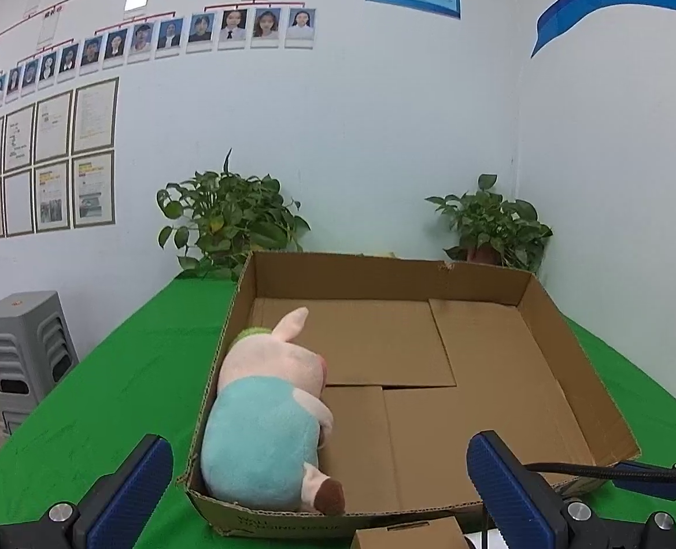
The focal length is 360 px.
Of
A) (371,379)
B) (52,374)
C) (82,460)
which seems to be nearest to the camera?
(82,460)

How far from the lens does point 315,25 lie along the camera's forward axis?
1248 millimetres

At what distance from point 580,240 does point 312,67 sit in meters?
1.202

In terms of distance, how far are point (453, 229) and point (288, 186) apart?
0.766 metres

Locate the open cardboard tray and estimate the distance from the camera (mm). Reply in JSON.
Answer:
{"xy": [490, 335], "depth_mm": 598}

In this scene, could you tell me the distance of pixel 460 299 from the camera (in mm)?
684

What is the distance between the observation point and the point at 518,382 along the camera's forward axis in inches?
19.70

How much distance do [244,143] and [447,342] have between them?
118.7cm

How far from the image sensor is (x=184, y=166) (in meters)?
1.362

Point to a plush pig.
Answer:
[268,422]

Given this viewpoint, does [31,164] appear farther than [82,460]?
Yes

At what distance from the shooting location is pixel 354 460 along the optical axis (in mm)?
368

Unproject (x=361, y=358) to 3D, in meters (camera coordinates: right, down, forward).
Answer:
(0.037, 0.126, 0.528)

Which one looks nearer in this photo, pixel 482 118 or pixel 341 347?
pixel 341 347

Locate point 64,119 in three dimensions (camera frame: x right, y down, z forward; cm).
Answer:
(-123.6, -78.8, 118.0)

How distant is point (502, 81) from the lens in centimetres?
135.9

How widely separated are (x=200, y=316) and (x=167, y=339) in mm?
128

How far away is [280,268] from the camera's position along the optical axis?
63.7 cm

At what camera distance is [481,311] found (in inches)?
26.04
